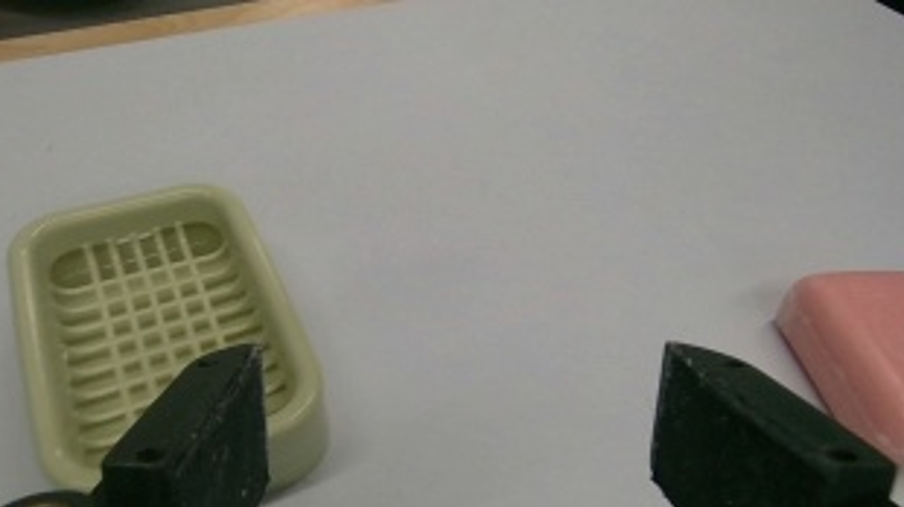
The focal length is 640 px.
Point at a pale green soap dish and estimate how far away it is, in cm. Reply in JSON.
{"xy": [158, 330], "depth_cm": 22.3}
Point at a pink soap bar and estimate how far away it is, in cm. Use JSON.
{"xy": [899, 359], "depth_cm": 22.4}
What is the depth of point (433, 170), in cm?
31.7
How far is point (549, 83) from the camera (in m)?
0.38
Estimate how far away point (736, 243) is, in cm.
30.1
